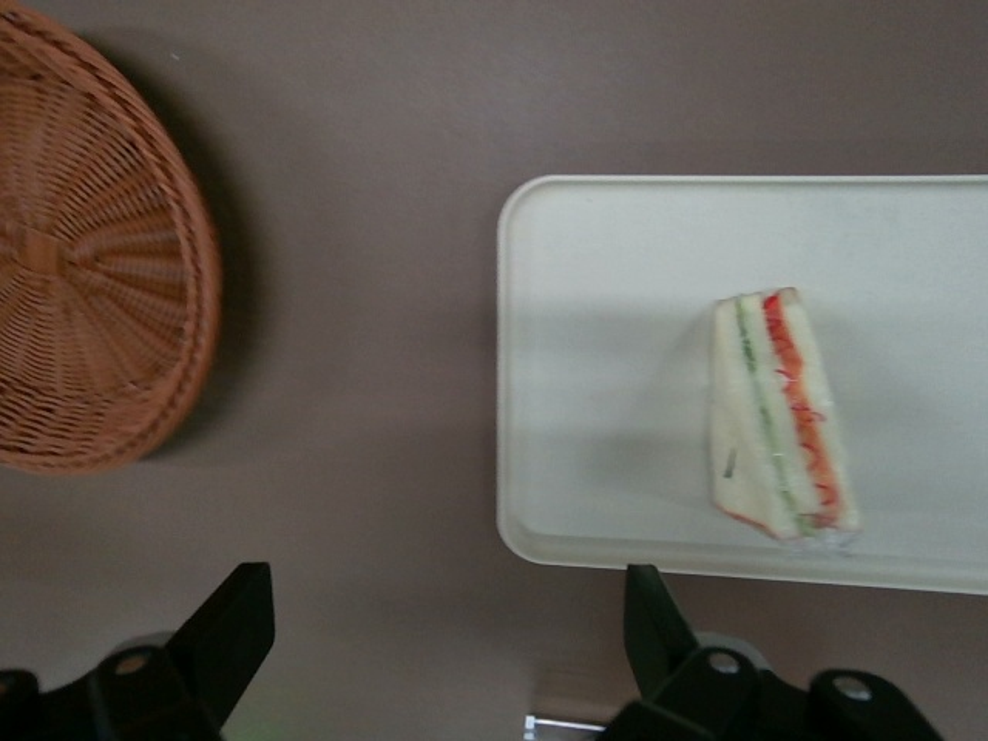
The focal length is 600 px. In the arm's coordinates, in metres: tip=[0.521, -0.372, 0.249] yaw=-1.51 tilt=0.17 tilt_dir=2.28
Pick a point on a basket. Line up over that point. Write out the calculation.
Basket: pixel (108, 243)
Where the gripper would land: (527, 360)
Gap right in the picture ~ -0.279 m
Gap up in the picture ~ 0.079 m
Picture right, in the arm's axes = (cos(yaw), sin(yaw)) = (cos(-1.51), sin(-1.51)) = (0.061, -0.998)
Picture up, in the arm's axes = (-sin(yaw), cos(yaw)) = (0.998, 0.061)
Move = gap right * picture right + gap up * picture up = -0.279 * (0.061, -0.998) + 0.079 * (0.998, 0.061) = (0.062, 0.283) m
Target = tip + move = (0.521, -0.372) + (0.062, 0.283) = (0.583, -0.089) m
Length of the move = sqrt(0.062**2 + 0.283**2) = 0.290 m
Lined up before the move (within 0.02 m)? 0.290 >= 0.02, so no
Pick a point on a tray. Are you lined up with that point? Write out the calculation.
Tray: pixel (615, 269)
Where the gripper would land: (527, 360)
Gap right in the picture ~ 0.055 m
Gap up in the picture ~ 0.060 m
Picture right, in the arm's axes = (cos(yaw), sin(yaw)) = (cos(-1.51), sin(-1.51)) = (0.061, -0.998)
Picture up, in the arm's axes = (-sin(yaw), cos(yaw)) = (0.998, 0.061)
Move = gap right * picture right + gap up * picture up = 0.055 * (0.061, -0.998) + 0.060 * (0.998, 0.061) = (0.063, -0.051) m
Target = tip + move = (0.521, -0.372) + (0.063, -0.051) = (0.584, -0.423) m
Length of the move = sqrt(0.063**2 + (-0.051)**2) = 0.081 m
Lined up (within 0.02 m)? 0.081 >= 0.02, so no
